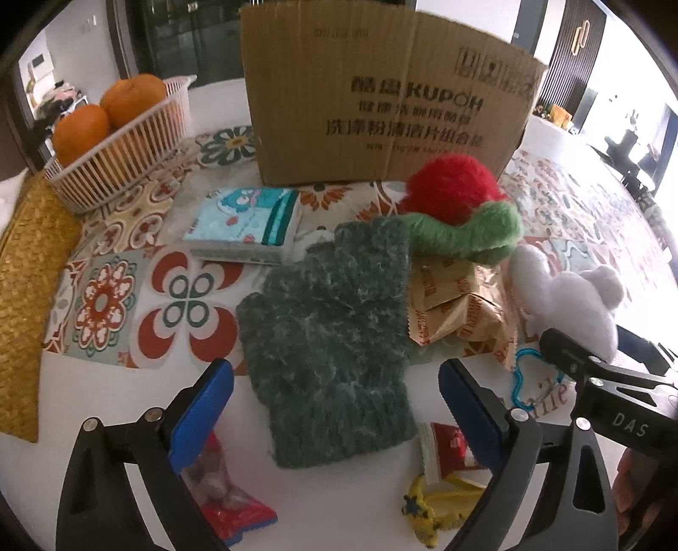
- Please work out how wide the green knitted cloth at (323, 335) is. I need it in cm. No need to be exact. Say it as you would aloud.
- eight centimetres
